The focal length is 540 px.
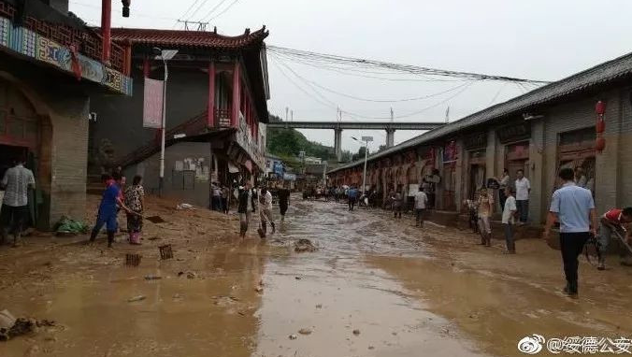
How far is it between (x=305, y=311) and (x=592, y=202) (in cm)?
437

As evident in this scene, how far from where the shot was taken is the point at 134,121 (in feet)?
80.7

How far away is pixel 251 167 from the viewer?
35.2 m

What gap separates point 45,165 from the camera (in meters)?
12.2

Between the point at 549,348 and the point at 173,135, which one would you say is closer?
the point at 549,348

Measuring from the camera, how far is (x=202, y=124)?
2382 centimetres

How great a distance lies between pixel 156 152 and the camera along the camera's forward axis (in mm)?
23019

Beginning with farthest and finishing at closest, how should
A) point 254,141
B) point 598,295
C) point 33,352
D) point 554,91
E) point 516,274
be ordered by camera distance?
point 254,141
point 554,91
point 516,274
point 598,295
point 33,352

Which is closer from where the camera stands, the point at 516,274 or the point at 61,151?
the point at 516,274

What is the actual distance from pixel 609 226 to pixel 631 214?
1.77ft

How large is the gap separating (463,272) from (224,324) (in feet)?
17.7

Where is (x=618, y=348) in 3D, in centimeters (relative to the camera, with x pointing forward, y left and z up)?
(503, -282, -158)

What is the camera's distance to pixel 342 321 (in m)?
5.59

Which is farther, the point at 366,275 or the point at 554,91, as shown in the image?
the point at 554,91

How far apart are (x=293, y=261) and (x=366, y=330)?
4969 mm

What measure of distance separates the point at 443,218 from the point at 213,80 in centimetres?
1155

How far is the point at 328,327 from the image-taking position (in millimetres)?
5352

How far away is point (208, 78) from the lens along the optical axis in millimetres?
24476

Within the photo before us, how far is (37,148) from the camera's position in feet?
39.8

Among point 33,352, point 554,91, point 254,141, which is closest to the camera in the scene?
point 33,352

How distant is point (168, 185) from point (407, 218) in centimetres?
1163

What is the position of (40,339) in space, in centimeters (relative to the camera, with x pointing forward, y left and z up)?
(462, 237, -139)

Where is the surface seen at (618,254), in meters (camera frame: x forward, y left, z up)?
(11.17, -6.26, -1.58)
